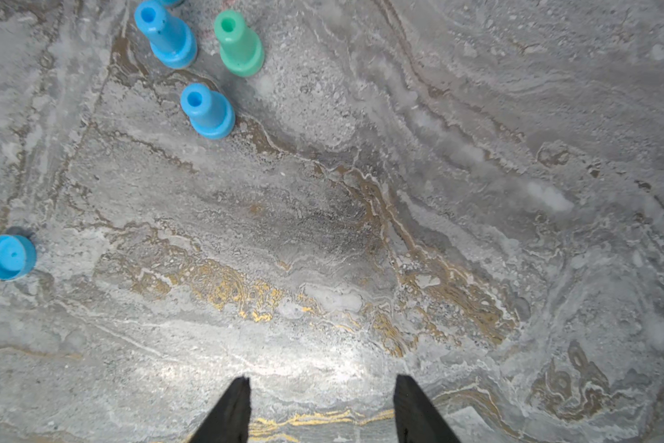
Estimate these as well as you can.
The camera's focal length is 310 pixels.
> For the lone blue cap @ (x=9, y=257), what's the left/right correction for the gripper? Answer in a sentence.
The lateral offset of the lone blue cap @ (x=9, y=257) from the gripper fingertips is 8.1 inches to the left.
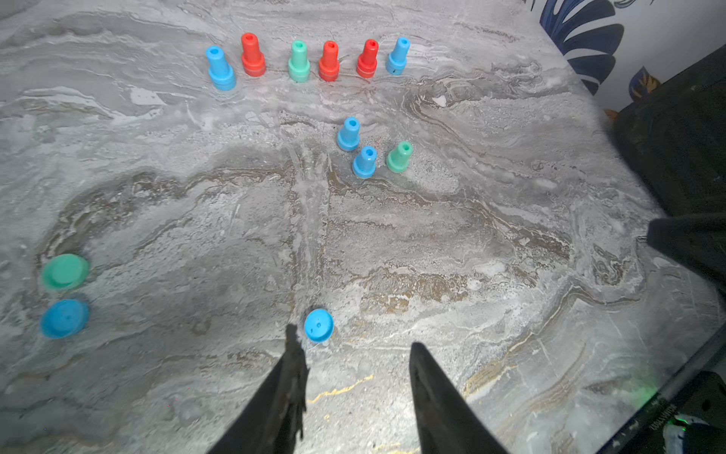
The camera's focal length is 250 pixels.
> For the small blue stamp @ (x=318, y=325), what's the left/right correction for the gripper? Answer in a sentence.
The lateral offset of the small blue stamp @ (x=318, y=325) from the gripper fingertips is 1.4 inches to the left.
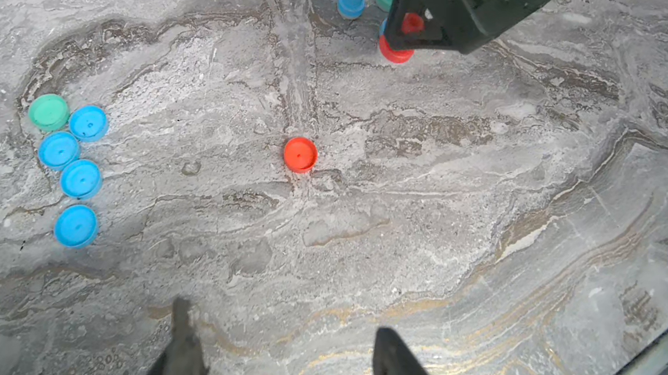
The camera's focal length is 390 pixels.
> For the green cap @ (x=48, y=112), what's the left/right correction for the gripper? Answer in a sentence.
The lateral offset of the green cap @ (x=48, y=112) from the gripper fingertips is 7.0 inches to the left.
